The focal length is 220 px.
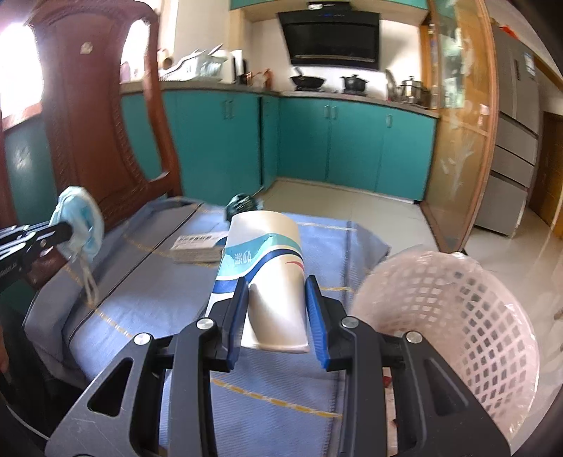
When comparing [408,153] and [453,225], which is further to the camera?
[408,153]

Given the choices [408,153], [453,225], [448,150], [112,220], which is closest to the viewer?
[112,220]

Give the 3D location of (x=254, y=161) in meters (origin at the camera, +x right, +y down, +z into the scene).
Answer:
(-0.166, -0.462, 1.453)

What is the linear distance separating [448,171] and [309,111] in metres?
1.148

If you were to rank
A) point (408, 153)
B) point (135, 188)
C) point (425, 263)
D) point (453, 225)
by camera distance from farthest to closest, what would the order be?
point (408, 153) > point (453, 225) > point (135, 188) > point (425, 263)

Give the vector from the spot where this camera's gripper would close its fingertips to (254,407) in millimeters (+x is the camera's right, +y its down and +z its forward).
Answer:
(-22, 121, 11)

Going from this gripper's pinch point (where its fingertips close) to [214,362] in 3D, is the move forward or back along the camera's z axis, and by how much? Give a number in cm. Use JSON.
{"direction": "back", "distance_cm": 6.8}

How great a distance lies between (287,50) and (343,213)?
1.726 metres

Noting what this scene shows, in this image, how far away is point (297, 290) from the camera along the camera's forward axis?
113 millimetres

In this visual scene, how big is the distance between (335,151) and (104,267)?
5.596ft

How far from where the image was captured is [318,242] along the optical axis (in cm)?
36.3

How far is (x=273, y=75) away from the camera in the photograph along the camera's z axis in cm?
190.2

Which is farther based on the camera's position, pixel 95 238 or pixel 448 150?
pixel 448 150

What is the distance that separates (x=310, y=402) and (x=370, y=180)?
1763mm

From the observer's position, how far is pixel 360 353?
0.058 meters

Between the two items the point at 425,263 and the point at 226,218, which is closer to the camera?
the point at 425,263

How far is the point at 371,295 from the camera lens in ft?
0.652

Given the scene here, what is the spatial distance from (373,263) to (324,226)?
0.426 feet

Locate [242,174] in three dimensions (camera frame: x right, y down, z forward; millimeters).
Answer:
(-232, -339, 1332)

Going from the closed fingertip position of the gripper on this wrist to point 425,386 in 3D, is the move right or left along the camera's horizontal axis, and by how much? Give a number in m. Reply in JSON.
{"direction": "right", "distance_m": 0.042}

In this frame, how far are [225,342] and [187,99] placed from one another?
0.955 m

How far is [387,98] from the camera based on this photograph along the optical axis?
55.52 inches

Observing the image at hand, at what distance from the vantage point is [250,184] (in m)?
1.458

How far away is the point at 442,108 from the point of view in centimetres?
109.5

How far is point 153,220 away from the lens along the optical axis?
1.367 feet

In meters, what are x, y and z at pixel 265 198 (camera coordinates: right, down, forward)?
(-0.101, -0.225, 1.621)

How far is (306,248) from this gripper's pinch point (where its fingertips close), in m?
0.227
